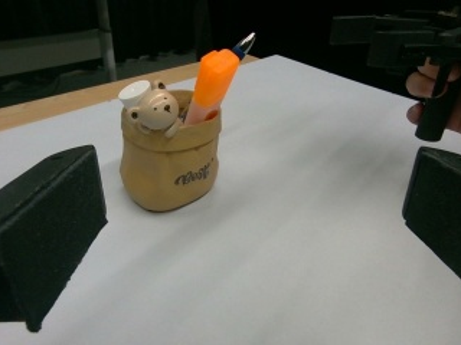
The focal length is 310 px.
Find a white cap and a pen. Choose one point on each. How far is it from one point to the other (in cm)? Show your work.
White cap: at (133, 92), depth ≈ 22.3 cm
Pen: at (219, 62), depth ≈ 20.0 cm
Difference in the image plane ≈ 6.4 cm
Depth difference = 22.3 - 20.0 = 2.3 cm
Total distance = √(difference in the image plane² + depth difference²) = √(6.4² + 2.3²) = 6.8 cm
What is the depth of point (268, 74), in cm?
57.7
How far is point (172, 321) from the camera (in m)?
0.188
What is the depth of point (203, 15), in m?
1.466
